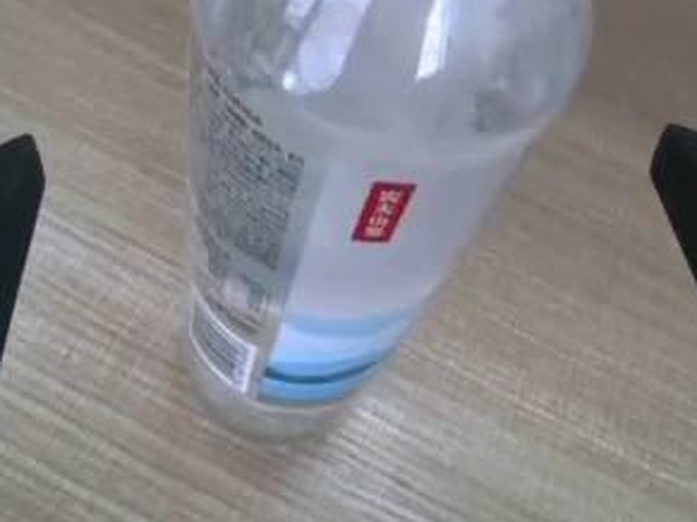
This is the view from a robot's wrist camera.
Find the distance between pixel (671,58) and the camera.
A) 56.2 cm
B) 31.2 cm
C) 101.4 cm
B) 31.2 cm
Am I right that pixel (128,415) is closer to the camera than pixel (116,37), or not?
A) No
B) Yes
B) Yes
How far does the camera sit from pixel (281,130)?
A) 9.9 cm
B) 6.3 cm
A) 9.9 cm
